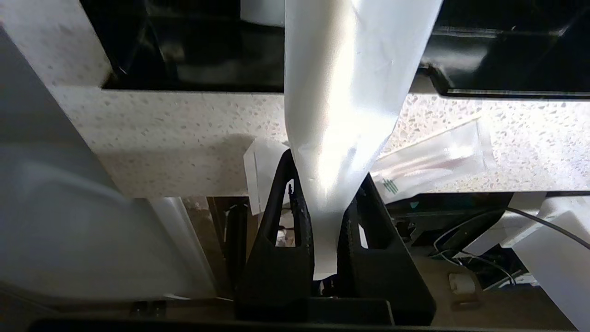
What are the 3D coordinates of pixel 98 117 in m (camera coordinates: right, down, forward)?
(-0.119, -0.032, 0.182)

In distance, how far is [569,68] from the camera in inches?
5.10

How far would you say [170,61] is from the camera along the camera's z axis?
0.370 feet

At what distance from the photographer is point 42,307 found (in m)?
1.293

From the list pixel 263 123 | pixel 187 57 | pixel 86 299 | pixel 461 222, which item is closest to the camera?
pixel 187 57

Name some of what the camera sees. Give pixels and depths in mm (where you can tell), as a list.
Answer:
- frosted white sachet (343, 101)
- small white packet (257, 173): 202 mm
- black box (193, 50): 117 mm
- speckled counter (174, 128): 194 mm

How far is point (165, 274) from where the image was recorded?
1.103 m

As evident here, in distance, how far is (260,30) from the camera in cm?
12.6

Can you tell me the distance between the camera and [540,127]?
8.70 inches

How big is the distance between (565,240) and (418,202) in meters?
0.209

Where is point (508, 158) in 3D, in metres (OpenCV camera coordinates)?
(0.178, -0.009, 0.250)

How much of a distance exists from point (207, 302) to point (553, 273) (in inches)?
53.15

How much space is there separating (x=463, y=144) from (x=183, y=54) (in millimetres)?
201

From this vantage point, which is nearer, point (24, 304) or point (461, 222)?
point (461, 222)

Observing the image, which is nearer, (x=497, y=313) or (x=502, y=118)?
(x=502, y=118)

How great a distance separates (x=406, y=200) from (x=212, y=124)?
0.906 feet

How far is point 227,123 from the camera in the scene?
19.4 cm

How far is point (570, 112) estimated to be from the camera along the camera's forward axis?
211 millimetres
